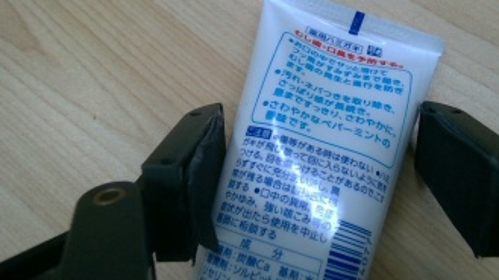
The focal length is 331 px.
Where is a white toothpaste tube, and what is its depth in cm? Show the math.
Position in the image: (339, 62)
Edge pixels: (233, 132), (397, 173)
Size in pixels = √((397 − 233)² + (173 − 132)²) = 169 px
Actual size ≈ 4.3 cm
Distance from the camera = focal length × actual size ÷ size in pixels = 331 × 4.3 ÷ 169 = 8.4 cm
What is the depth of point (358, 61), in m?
0.087
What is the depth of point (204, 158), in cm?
7.2
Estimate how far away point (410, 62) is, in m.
0.088
